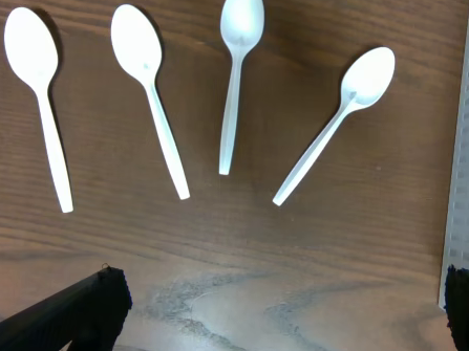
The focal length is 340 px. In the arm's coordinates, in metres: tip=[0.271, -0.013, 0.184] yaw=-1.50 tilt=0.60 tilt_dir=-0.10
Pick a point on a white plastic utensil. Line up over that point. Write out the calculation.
White plastic utensil: pixel (32, 52)
Spot straight below the gripper: (254, 237)
Gap right in the picture: about -0.187 m
Gap up in the picture: about 0.150 m
Picture right, in the arm's axes = (cos(yaw), sin(yaw)) = (cos(-1.50), sin(-1.50)) = (0.071, -0.997)
Picture up, in the arm's axes = (-sin(yaw), cos(yaw)) = (0.997, 0.071)
Move = gap right * picture right + gap up * picture up = -0.187 * (0.071, -0.997) + 0.150 * (0.997, 0.071) = (0.136, 0.197) m
Target = tip + move = (0.271, -0.013) + (0.136, 0.197) = (0.407, 0.184) m
Distance to move = sqrt(0.136^2 + 0.197^2) = 0.239 m
Lined up already (within 0.02 m)? 0.239 >= 0.02, so no
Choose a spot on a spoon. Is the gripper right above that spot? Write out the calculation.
Spoon: pixel (367, 78)
Spot straight below the gripper: (254, 237)
Gap right in the picture: about 0.097 m
Gap up in the picture: about 0.141 m
Picture right, in the arm's axes = (cos(yaw), sin(yaw)) = (cos(-1.50), sin(-1.50)) = (0.071, -0.997)
Picture up, in the arm's axes = (-sin(yaw), cos(yaw)) = (0.997, 0.071)
Move = gap right * picture right + gap up * picture up = 0.097 * (0.071, -0.997) + 0.141 * (0.997, 0.071) = (0.147, -0.087) m
Target = tip + move = (0.271, -0.013) + (0.147, -0.087) = (0.418, -0.100) m
Distance to move = sqrt(0.147^2 + (-0.087)^2) = 0.171 m
Lined up (within 0.02 m)? 0.171 >= 0.02, so no
